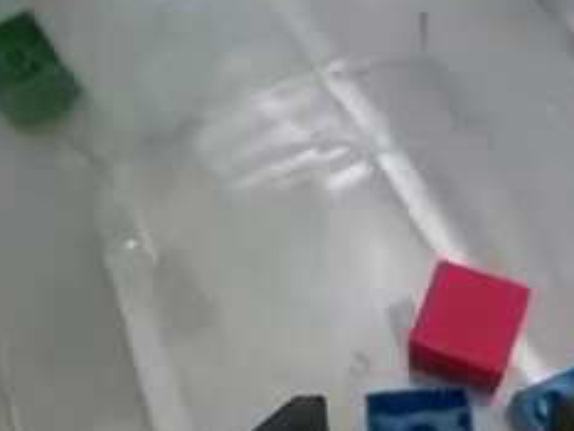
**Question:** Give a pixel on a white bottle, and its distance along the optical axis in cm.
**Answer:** I don't see the white bottle anywhere in the frame.

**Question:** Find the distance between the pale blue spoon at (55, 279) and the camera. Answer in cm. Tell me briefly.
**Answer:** This photo doesn't show any pale blue spoon.

